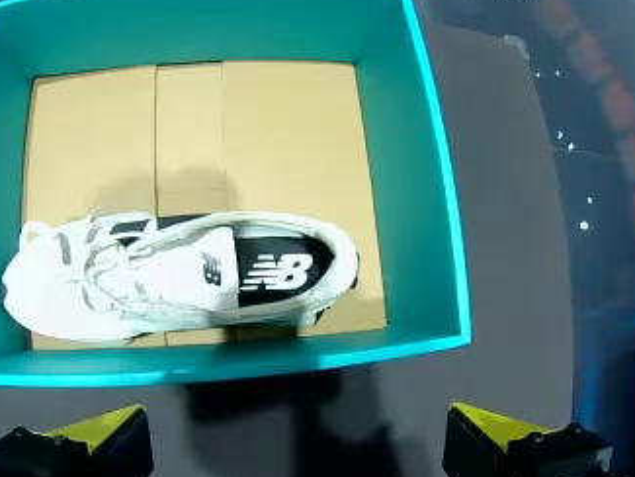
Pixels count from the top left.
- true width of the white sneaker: 3.0 in
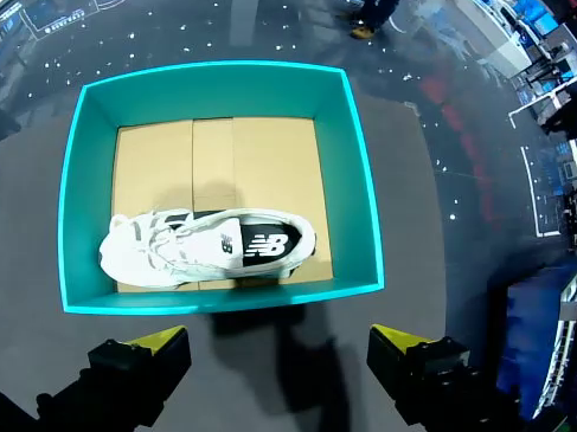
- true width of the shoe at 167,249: 3.0 in
